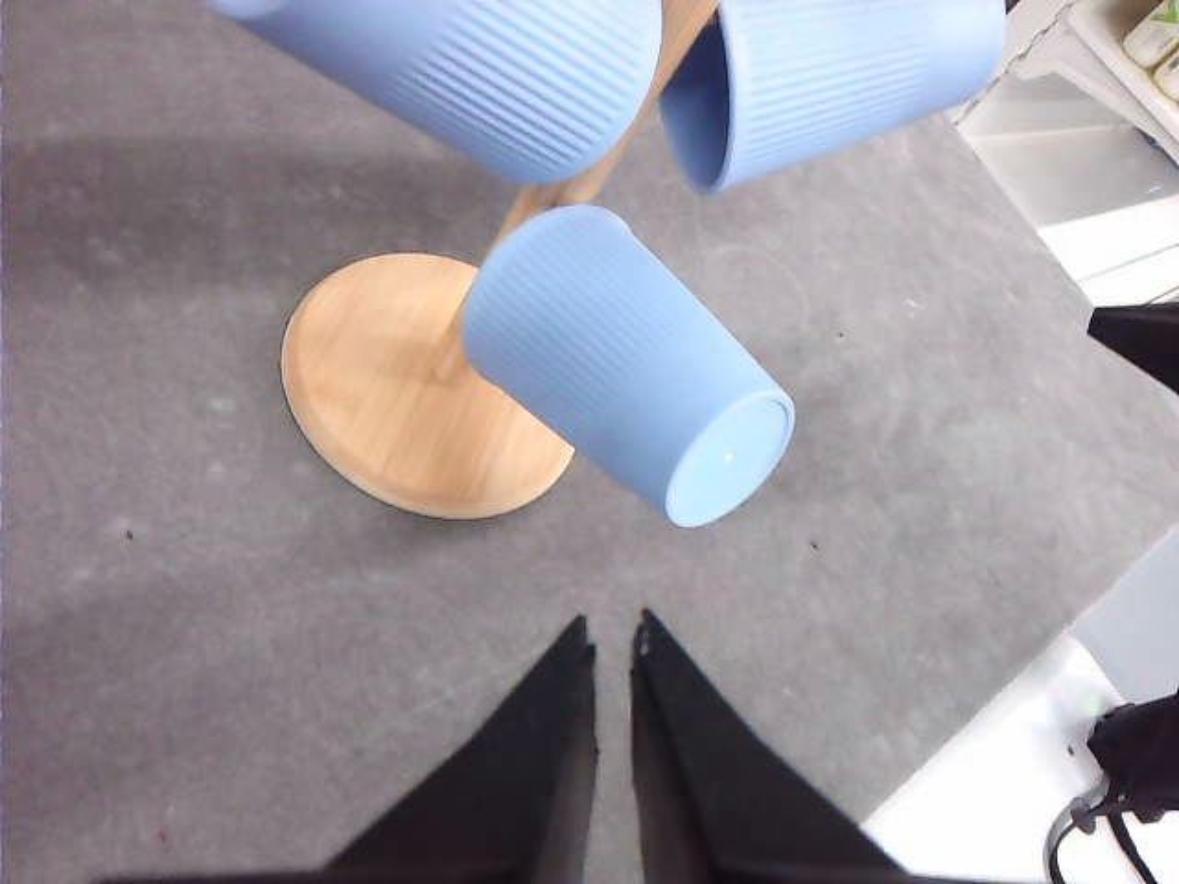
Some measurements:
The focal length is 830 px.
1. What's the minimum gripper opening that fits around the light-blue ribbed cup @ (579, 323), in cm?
6.3
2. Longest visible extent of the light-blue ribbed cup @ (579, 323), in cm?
12.1
